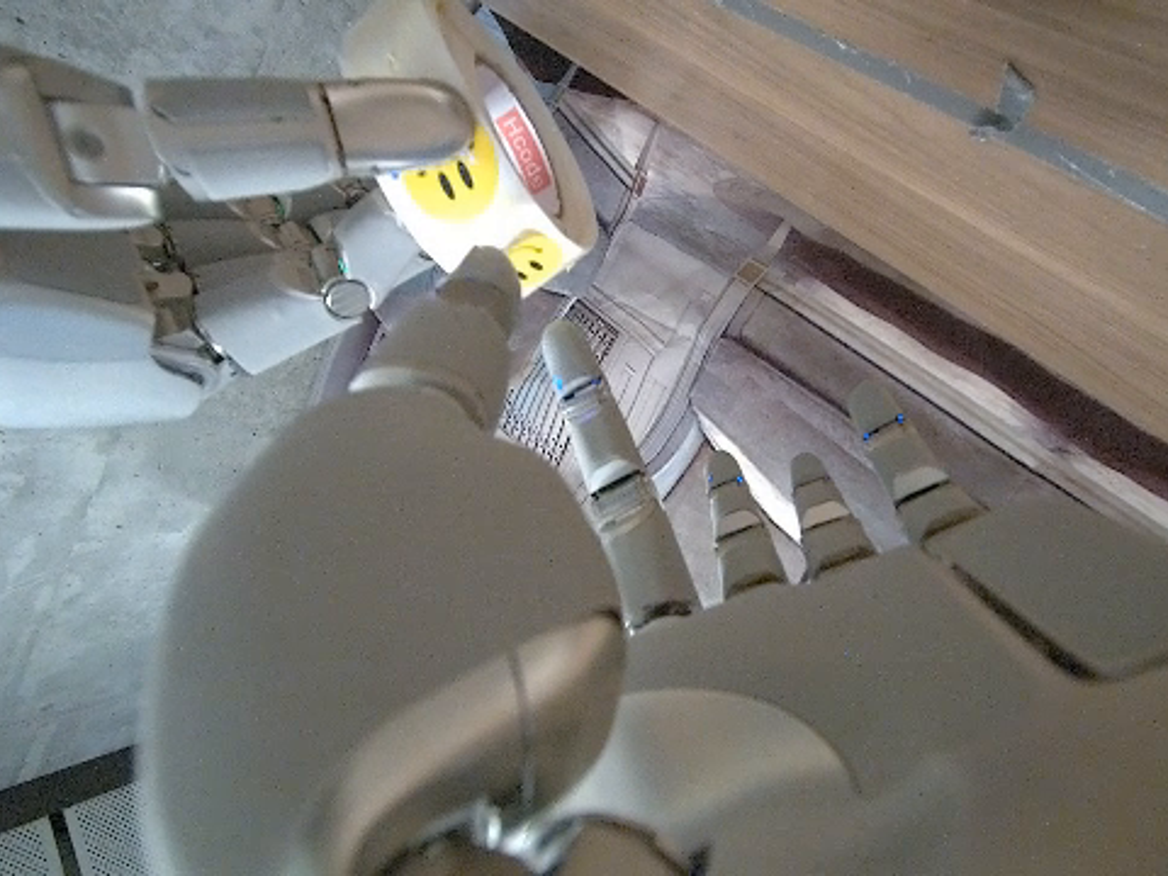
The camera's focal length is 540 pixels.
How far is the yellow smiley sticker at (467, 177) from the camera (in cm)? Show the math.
Actual span ≈ 2.3 cm
Edges: (420, 207), (494, 161)
Span in the image = √((494 − 420)² + (207 − 161)²) = 87 px
Depth = focal length × actual span ÷ span in the image = 540 × 2.3 ÷ 87 = 14.3 cm
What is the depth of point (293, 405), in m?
0.989
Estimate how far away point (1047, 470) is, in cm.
42.1
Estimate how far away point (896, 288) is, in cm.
48.9
